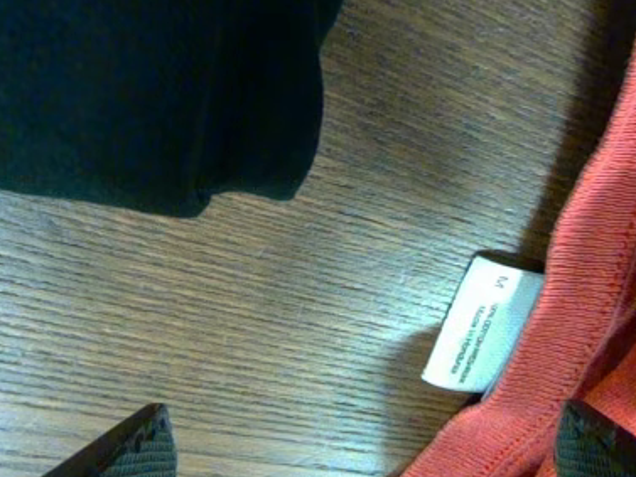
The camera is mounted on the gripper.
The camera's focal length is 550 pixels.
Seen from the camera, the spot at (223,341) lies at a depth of 117mm.
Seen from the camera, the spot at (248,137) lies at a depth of 66mm.
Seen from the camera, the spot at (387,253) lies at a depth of 110mm.
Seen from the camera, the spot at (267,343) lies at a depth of 118mm.
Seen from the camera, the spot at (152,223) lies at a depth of 104mm.
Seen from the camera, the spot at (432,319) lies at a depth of 118mm.
